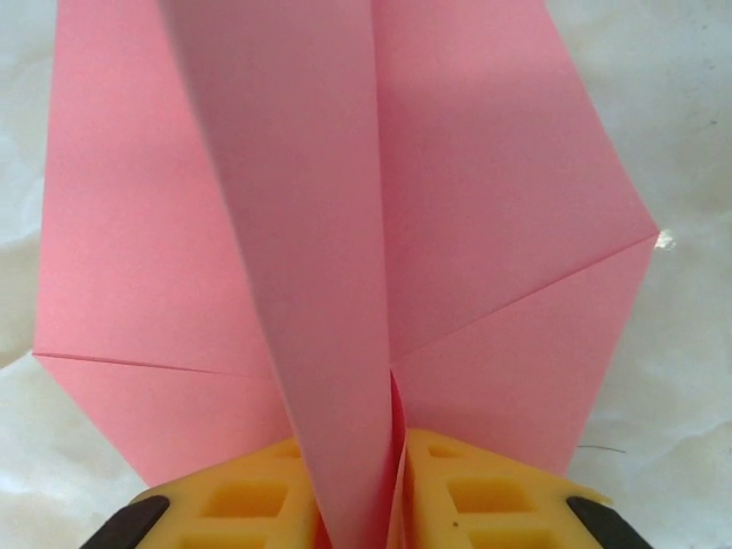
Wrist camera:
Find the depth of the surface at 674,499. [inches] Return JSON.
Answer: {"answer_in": 3.6}
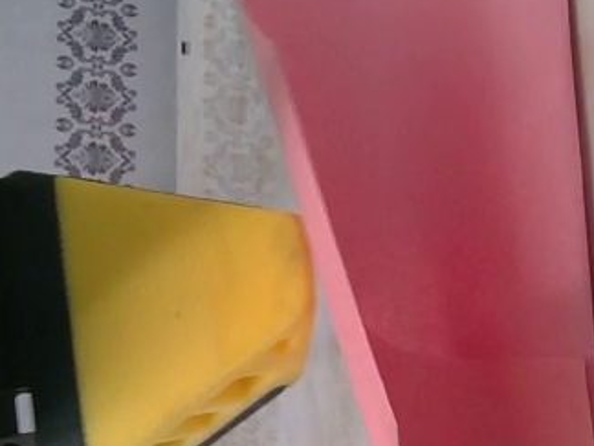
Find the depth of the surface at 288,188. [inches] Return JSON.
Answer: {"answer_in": 9.8}
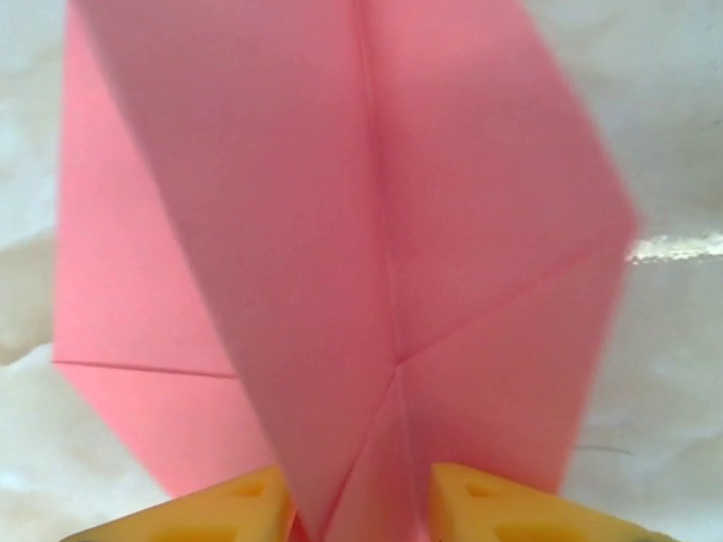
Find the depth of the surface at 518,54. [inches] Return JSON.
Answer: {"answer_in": 3.9}
